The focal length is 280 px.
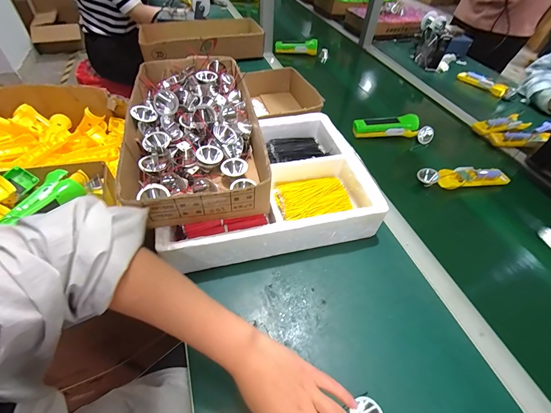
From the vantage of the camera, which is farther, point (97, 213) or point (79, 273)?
point (97, 213)

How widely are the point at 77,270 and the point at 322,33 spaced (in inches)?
60.79

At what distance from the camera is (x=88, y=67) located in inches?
57.23

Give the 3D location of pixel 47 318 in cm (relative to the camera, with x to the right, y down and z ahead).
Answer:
(-19.2, 9.4, 23.4)

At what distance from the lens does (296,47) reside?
1.07 meters

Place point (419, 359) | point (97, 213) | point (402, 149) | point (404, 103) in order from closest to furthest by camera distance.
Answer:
point (97, 213)
point (419, 359)
point (402, 149)
point (404, 103)

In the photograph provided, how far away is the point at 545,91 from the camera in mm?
852

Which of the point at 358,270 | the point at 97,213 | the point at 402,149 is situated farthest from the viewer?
the point at 402,149

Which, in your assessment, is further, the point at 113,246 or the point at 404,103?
the point at 404,103

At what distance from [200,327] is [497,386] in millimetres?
408

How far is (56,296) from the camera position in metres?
0.24

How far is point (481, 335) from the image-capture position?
0.42 m

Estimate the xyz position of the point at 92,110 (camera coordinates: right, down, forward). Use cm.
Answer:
(-52.3, -27.6, 79.8)

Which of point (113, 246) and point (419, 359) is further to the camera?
point (419, 359)

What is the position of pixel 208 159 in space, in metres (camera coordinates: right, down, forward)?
(-0.118, -0.084, 0.493)

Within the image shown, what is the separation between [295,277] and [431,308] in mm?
222

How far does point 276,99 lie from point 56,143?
0.59 m

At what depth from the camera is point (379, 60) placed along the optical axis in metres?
1.15

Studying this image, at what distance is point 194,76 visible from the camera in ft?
1.98

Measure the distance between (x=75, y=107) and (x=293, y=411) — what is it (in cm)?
91.7

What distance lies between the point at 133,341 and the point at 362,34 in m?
1.30

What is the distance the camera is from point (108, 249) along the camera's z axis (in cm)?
26.5

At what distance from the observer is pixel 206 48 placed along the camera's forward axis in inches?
37.22
